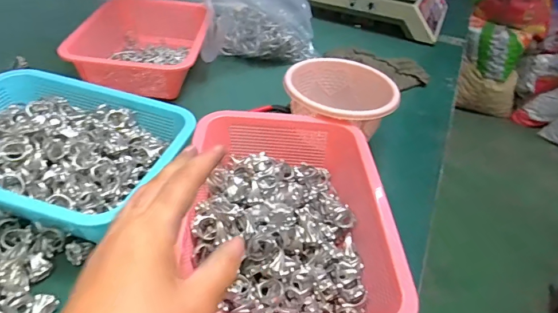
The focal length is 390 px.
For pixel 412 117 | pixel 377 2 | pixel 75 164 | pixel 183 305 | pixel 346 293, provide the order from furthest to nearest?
pixel 377 2, pixel 412 117, pixel 75 164, pixel 346 293, pixel 183 305

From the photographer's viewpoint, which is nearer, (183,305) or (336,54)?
(183,305)

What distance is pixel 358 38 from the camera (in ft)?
2.930

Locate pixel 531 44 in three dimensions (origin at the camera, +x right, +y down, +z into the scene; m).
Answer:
(1.195, -0.536, 1.894)

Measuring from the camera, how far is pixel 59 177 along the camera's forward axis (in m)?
0.381

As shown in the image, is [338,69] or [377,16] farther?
[377,16]

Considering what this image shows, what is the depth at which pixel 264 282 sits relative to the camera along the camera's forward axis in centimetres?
32.6

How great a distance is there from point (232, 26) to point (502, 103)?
6.380 feet

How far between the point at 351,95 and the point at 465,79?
73.82 inches

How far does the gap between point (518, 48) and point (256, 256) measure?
2.028m

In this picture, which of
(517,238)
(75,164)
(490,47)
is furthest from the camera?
(490,47)

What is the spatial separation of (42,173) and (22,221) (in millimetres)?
54

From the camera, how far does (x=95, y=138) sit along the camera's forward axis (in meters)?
0.429

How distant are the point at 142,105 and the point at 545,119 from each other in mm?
2323

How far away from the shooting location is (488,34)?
1.952 meters

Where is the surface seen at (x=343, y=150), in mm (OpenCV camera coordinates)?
(75, -7, 456)

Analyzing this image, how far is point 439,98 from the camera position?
70.2 centimetres

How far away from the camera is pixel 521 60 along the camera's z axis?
2047 millimetres

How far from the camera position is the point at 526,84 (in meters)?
2.138

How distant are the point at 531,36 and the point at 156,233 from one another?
7.053ft

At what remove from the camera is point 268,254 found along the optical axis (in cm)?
33.3

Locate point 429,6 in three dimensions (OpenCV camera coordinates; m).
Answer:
(0.354, -0.356, 0.929)

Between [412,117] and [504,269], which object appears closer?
[412,117]
